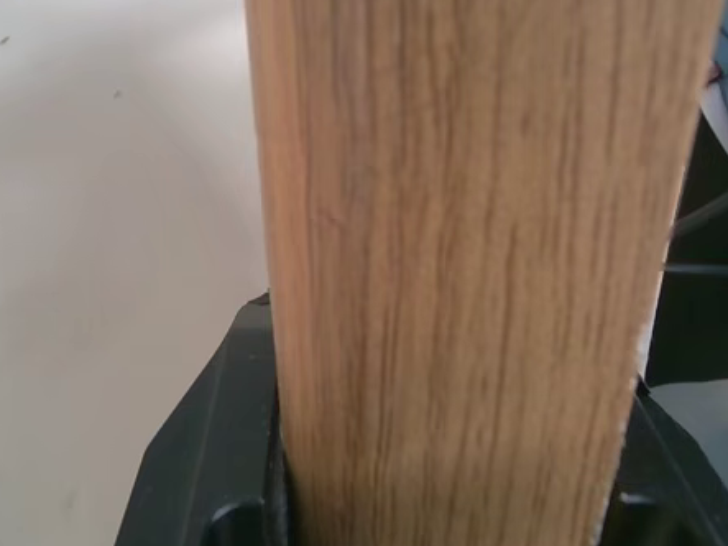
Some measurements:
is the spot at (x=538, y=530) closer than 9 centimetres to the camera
Yes.
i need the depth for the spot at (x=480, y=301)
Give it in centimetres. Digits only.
5.6
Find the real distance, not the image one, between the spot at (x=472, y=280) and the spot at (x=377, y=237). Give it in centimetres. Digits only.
0.9
